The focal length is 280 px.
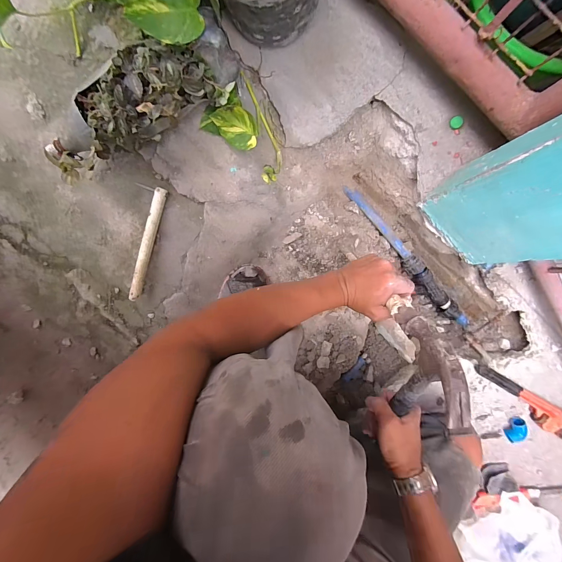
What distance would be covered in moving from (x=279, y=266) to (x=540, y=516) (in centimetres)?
77.2

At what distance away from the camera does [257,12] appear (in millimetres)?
378

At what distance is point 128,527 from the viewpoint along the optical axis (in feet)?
0.436

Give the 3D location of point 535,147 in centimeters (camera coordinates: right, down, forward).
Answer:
(28.8, -15.1, 31.6)

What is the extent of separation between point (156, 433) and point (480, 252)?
1.868ft

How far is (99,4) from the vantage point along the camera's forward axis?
47.7cm

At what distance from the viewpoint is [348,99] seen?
0.485m

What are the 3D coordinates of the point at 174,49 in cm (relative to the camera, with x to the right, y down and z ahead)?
(-14.6, -31.9, 38.6)

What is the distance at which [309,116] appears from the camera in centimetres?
50.5

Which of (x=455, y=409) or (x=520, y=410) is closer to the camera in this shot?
(x=455, y=409)

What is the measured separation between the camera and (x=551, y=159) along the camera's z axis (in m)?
0.307

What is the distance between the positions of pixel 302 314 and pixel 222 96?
35.1 centimetres

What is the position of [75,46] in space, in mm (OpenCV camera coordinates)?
(-362, -413, 492)

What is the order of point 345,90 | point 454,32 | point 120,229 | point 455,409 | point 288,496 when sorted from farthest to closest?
point 120,229 → point 345,90 → point 454,32 → point 455,409 → point 288,496

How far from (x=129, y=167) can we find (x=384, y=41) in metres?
0.498

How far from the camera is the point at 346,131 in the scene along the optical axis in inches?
20.79

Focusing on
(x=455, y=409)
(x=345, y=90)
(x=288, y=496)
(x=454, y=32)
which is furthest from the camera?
(x=345, y=90)

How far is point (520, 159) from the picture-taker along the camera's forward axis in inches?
13.06

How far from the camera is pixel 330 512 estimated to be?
0.460ft

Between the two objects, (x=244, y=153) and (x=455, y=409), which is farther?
(x=244, y=153)

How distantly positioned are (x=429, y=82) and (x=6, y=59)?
753mm

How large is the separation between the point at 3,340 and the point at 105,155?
1.714 feet
